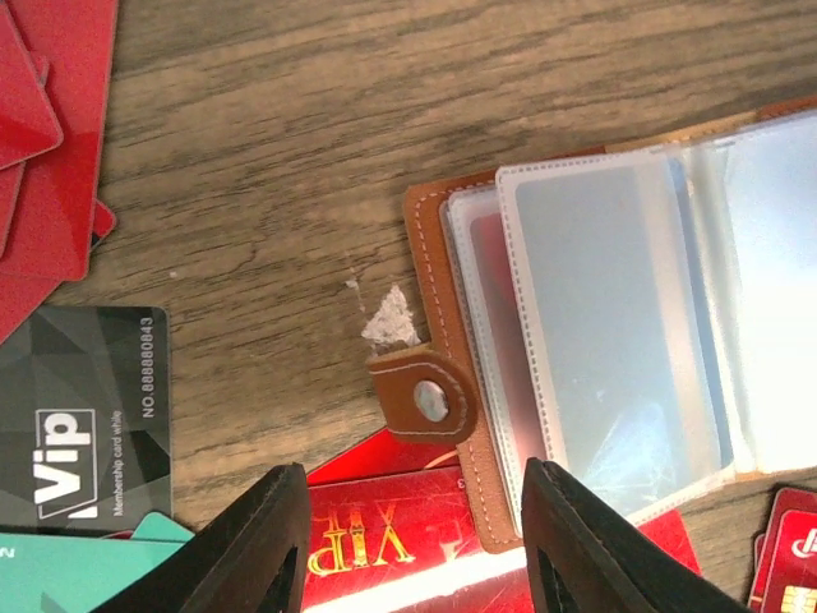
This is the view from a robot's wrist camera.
From the fingertips, the distance to the reddish card near column 793, row 567 comes to 0.13 meters.
The distance from the fingertips to the red VIP card near column 69, row 31 is 0.14 meters.
